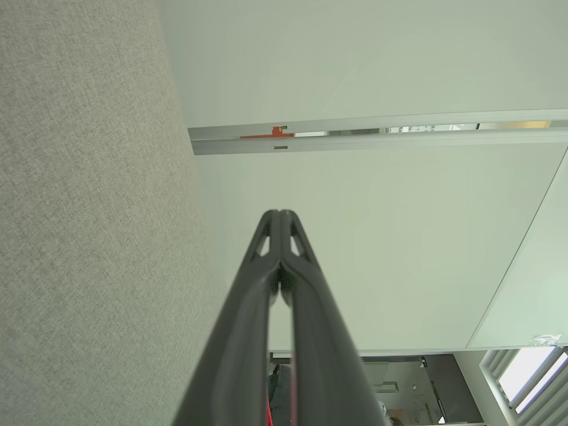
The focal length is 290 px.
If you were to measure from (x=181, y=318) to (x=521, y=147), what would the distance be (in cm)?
87.7

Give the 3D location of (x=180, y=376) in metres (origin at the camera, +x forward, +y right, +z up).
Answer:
(0.342, -0.123, -0.195)

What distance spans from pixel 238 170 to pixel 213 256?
13.99 inches

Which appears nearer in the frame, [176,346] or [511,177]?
[176,346]

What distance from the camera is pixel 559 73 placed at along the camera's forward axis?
62.7 centimetres

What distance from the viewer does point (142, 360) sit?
0.262 meters

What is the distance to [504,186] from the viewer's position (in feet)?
2.626

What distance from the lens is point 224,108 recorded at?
691 millimetres

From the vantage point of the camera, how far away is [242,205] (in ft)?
2.797

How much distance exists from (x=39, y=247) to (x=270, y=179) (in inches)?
26.12

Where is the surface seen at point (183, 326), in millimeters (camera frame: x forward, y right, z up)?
(351, -122, -140)

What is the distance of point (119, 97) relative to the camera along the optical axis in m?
0.233

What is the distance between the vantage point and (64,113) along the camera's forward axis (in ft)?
0.573

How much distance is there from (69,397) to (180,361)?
0.566 feet

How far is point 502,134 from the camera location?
711 mm

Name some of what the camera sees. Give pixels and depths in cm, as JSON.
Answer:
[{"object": "pale wall panel", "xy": [365, 236], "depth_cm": 91.3}]

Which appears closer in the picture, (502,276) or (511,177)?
(511,177)

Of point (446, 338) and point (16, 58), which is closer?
point (16, 58)
